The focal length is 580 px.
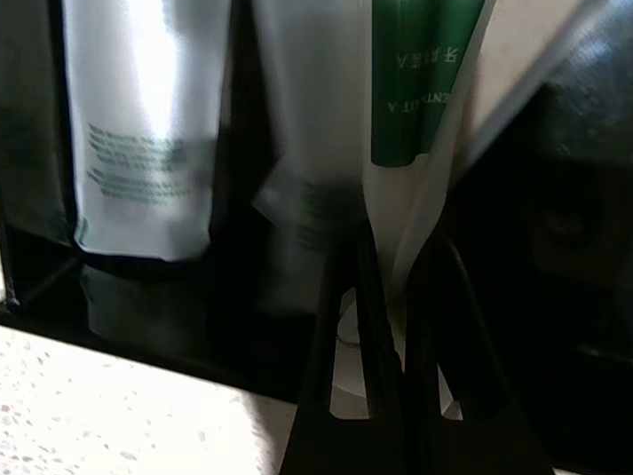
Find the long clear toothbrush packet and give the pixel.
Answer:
(428, 76)

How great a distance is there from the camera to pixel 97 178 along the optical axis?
0.146m

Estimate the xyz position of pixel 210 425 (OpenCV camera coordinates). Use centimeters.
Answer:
(-3.8, 6.8, 20.8)

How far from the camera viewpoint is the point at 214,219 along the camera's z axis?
0.156 meters

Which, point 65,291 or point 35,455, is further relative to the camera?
point 35,455

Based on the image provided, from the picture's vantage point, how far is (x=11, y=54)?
0.432 ft

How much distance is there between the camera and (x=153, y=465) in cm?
22.4

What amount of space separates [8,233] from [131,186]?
0.032 metres

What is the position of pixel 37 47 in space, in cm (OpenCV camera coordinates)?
(-6.4, -4.3, 13.7)

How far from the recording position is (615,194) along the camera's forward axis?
5.33 inches

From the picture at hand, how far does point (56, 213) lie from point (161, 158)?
0.117 ft

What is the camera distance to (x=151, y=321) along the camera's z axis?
0.146 m

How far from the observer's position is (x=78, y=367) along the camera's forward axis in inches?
8.34

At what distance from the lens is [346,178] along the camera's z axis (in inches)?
5.12

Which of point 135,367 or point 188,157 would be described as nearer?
point 188,157

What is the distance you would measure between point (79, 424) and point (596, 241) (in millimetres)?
195

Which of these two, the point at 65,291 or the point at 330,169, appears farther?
the point at 65,291
